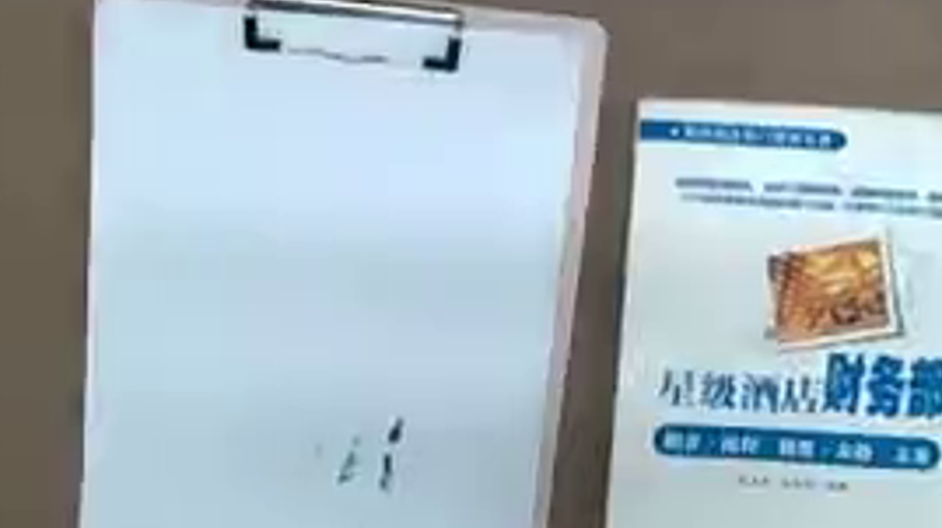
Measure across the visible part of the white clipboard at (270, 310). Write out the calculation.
True span ≈ 22.4 cm
Opposite edges: (87, 291), (568, 341)
Apparent span = sqrt((568 - 87)^2 + (341 - 291)^2) = 484 px
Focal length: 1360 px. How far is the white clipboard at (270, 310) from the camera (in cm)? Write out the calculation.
Depth = focal length * true span / apparent span = 1360 * 22.4 / 484 = 62.9 cm
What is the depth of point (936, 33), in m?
0.608
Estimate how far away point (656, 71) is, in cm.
61.1
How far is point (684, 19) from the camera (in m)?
0.607
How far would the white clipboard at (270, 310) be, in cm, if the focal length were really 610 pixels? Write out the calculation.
Depth = focal length * true span / apparent span = 610 * 22.4 / 484 = 28.2 cm
